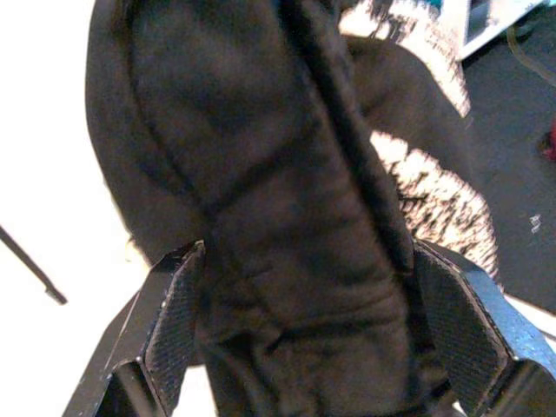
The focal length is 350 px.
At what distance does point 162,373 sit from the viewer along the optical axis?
0.074 meters

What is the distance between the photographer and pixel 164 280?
8.8 cm

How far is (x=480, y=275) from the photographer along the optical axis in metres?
0.085

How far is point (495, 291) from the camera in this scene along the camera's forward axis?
8.1 cm

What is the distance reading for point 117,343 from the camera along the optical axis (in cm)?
6.9

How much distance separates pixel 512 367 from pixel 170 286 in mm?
75

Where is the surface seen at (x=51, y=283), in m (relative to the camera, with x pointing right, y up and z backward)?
(-0.661, -0.235, -1.017)

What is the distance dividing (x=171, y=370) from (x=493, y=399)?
0.226 feet

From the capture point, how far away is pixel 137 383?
0.068 m

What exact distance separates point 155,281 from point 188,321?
13 millimetres

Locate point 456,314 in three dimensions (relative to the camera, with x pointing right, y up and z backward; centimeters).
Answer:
(4.3, -2.6, -8.3)

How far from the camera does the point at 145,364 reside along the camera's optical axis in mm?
69

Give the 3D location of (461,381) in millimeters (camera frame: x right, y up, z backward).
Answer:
(44, -42, -82)

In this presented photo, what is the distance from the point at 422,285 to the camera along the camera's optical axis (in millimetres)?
106

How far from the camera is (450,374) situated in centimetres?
8.8
